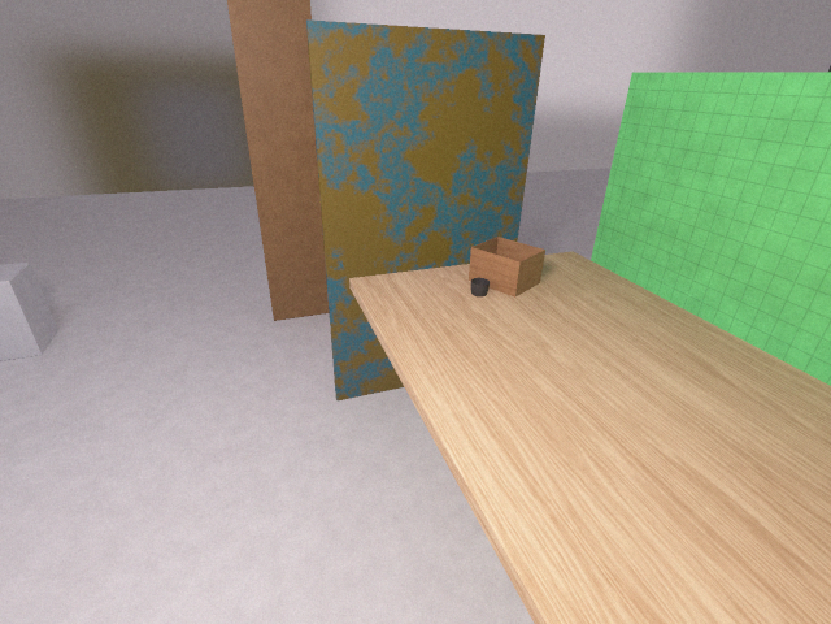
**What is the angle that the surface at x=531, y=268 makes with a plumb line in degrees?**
0

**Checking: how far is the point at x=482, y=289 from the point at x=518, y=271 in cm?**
9.4

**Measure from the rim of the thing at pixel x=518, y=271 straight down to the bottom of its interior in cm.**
8.9

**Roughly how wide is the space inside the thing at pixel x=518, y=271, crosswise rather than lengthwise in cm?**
11.8

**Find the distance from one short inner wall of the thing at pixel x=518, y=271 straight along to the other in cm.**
13.8

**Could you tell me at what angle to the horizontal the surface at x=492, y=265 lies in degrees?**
90

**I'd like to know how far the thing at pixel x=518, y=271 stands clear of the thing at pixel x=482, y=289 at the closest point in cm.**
2.4

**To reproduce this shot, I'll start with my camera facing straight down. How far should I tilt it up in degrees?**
62

